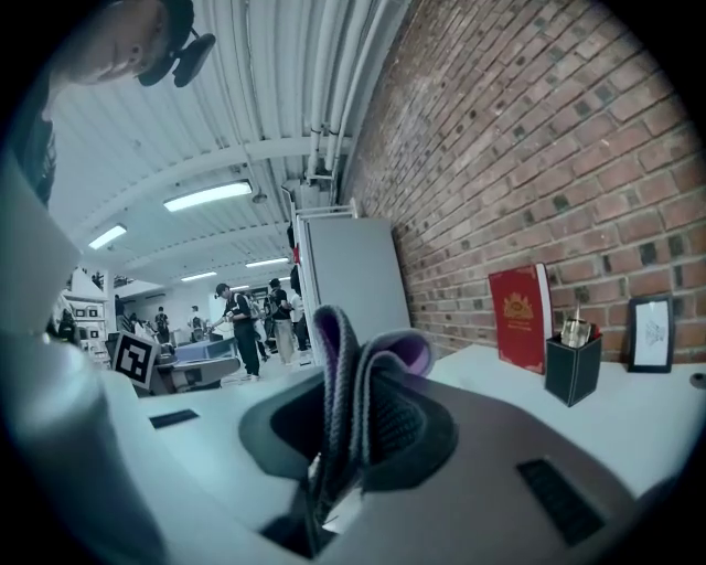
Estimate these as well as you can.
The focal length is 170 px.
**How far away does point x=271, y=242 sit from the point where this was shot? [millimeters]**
About 3623 millimeters.

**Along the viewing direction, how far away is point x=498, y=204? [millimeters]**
About 411 millimeters.

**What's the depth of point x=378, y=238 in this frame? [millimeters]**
About 974 millimeters.

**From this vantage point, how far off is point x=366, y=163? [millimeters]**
About 1288 millimeters.

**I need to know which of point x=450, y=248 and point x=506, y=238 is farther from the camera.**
Point x=450, y=248.

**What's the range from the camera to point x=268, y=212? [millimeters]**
About 2794 millimeters.

